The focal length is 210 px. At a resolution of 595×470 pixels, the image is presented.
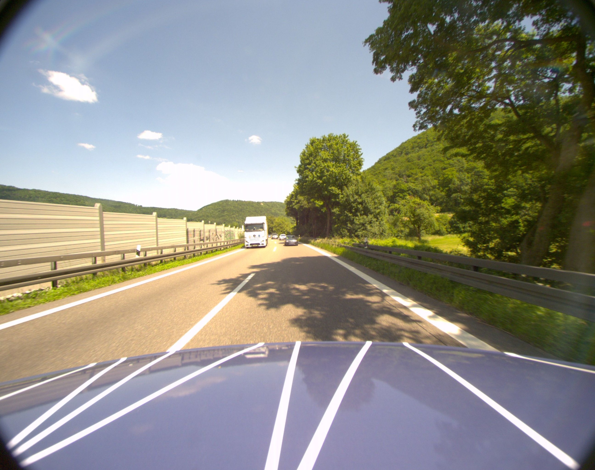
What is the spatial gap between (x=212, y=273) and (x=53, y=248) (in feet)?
18.4

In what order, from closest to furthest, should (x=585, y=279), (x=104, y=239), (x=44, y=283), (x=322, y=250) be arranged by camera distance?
(x=585, y=279) < (x=44, y=283) < (x=104, y=239) < (x=322, y=250)

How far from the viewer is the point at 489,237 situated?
6.80 metres

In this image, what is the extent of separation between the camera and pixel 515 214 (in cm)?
677

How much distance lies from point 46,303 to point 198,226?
1515 centimetres

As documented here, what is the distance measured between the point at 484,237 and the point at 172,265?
14.4m

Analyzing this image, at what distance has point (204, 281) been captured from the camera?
811cm

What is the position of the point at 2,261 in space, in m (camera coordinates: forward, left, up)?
(6.39, 9.04, -0.73)

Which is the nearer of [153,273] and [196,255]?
[153,273]

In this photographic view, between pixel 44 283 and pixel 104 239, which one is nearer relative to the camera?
pixel 44 283

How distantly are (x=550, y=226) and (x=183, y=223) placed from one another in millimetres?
19790

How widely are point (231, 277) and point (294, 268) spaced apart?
2897mm

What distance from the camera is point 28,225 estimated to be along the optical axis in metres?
7.01

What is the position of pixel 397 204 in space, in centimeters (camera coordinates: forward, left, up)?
(4050, -1924, 628)

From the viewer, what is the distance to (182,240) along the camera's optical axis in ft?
55.9

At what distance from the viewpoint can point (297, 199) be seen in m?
51.9

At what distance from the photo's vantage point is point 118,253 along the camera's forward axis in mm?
8734

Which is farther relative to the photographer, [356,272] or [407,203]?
[407,203]

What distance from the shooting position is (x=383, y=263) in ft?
27.1

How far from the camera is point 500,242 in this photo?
6.64 metres

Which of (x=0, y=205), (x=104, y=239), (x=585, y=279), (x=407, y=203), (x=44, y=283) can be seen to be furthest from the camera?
(x=407, y=203)

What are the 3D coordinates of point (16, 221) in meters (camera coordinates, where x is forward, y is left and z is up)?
(6.73, 9.07, 0.51)

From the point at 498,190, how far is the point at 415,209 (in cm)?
3750
